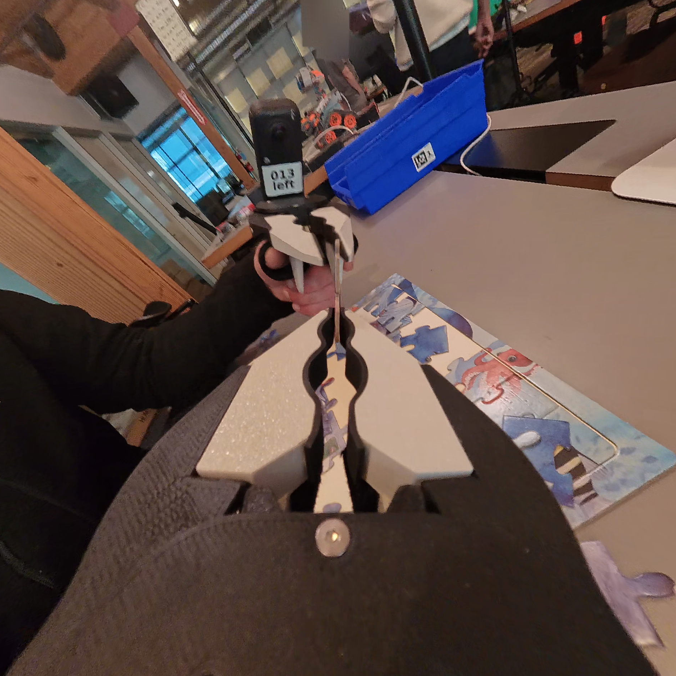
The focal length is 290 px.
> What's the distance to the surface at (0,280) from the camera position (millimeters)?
2130
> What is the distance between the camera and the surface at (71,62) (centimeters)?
370.5
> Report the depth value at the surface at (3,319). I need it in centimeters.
31.0
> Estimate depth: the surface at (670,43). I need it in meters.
1.375
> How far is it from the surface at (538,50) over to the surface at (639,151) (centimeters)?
358.2
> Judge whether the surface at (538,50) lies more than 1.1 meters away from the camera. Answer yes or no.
Yes.
